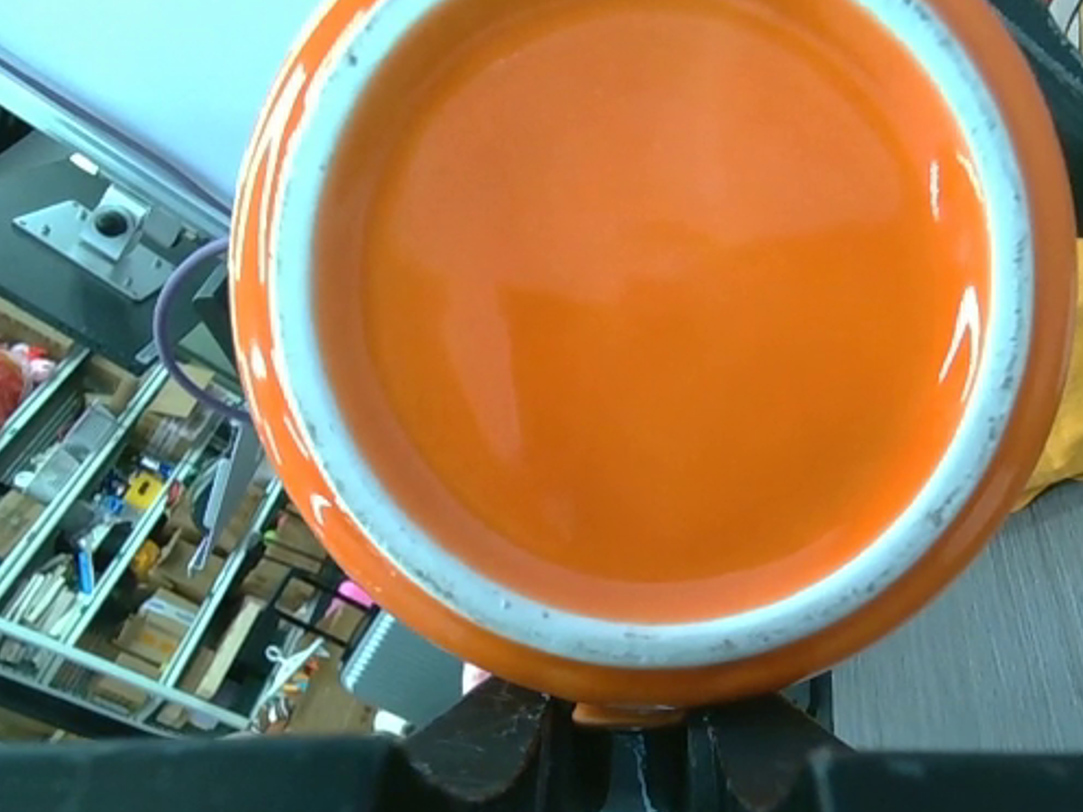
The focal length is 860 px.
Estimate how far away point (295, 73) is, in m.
0.078
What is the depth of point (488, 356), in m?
0.086
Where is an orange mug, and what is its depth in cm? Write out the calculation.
Location: (653, 304)
Endpoints: (239, 351), (1066, 351)
Span in the image = 1066 − 239 = 827 px
Real span ≈ 8.1 cm
Depth = focal length × real span ÷ span in the image = 860 × 8.1 ÷ 827 = 8.4 cm
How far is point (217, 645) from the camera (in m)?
3.506
